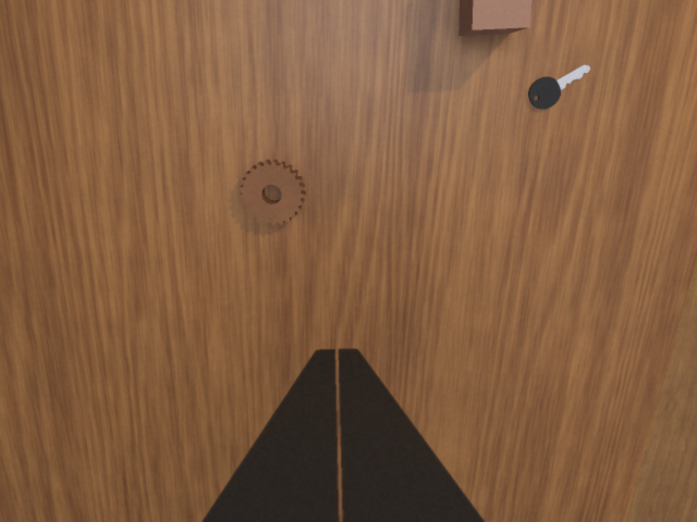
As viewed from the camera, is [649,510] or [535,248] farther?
[649,510]

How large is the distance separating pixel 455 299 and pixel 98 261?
30.3cm

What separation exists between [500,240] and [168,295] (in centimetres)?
28.3

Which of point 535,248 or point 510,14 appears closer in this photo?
point 510,14

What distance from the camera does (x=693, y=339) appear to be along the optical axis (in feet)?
4.195

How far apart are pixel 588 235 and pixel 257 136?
277 mm

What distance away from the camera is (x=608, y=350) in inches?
18.19

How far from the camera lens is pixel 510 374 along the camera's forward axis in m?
0.471

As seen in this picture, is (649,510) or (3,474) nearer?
(3,474)

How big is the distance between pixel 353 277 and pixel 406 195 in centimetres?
8.2

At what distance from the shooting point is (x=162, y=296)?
0.450m

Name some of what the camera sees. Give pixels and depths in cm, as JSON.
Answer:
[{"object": "key", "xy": [552, 88], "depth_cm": 38.9}, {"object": "gear", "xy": [263, 202], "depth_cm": 40.9}]

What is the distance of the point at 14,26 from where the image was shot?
0.382 metres

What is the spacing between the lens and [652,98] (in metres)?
0.393

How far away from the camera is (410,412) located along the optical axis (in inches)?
19.11

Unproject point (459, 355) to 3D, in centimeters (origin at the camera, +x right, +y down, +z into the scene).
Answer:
(9.8, 8.3, 46.5)

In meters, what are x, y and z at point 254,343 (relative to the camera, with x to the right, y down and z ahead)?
(-0.083, 0.073, 0.464)

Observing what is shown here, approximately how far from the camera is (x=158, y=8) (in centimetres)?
37.7
